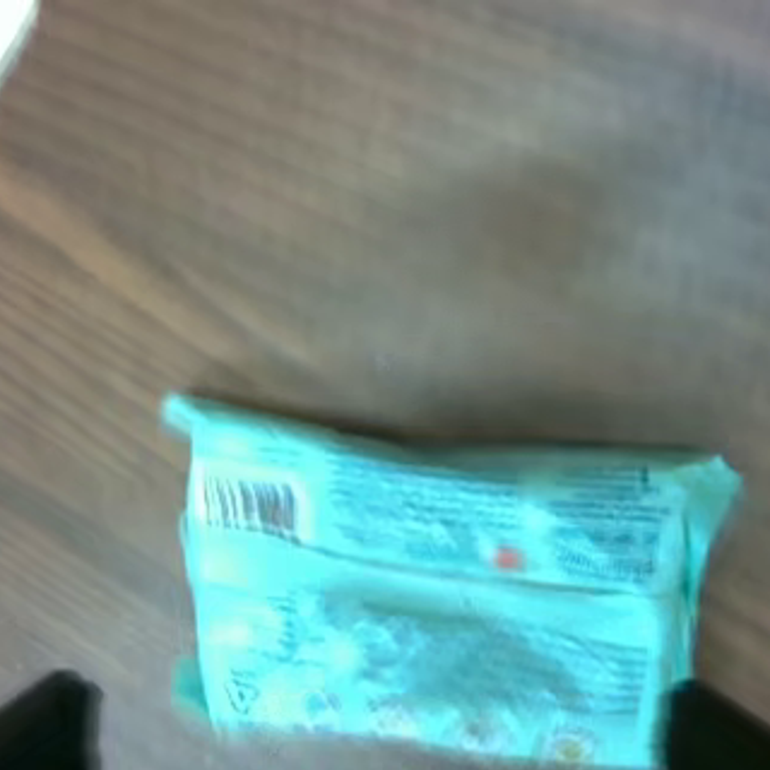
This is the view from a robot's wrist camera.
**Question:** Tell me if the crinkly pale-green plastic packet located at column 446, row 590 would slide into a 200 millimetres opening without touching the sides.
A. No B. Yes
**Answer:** B

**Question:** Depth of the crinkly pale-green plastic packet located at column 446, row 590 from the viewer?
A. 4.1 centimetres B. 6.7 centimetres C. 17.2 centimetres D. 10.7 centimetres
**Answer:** C

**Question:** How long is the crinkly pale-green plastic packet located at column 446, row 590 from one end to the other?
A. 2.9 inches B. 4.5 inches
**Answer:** B

